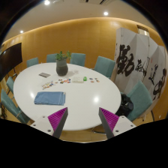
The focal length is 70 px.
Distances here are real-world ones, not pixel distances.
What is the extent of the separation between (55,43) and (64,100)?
10.922 feet

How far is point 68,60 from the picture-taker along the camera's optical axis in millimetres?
3170

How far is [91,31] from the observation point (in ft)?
7.161

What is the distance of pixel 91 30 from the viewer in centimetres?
213.9

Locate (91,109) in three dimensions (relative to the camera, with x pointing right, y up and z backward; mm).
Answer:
(69, -232, -551)

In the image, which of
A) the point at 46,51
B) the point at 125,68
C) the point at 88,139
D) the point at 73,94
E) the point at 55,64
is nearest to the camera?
the point at 73,94

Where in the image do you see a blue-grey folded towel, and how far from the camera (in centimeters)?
(50, 97), 61.1 centimeters

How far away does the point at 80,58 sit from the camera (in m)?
1.755

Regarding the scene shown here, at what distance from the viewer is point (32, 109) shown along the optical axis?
18.44 inches

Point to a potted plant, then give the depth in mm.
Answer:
[62,64], 932 mm

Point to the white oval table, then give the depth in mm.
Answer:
(82, 101), 629 mm

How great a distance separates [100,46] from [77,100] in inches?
101.59

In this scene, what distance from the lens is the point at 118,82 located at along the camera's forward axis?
1583 mm

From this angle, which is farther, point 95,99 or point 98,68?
point 98,68

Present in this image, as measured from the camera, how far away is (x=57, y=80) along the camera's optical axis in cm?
92.2

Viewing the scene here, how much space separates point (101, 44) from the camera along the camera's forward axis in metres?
2.323

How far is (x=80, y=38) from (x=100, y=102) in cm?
299.6

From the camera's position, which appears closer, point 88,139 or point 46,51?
point 88,139

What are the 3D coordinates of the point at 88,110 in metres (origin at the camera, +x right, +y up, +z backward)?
(0.035, -0.236, -0.545)

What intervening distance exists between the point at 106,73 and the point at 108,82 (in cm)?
56.4
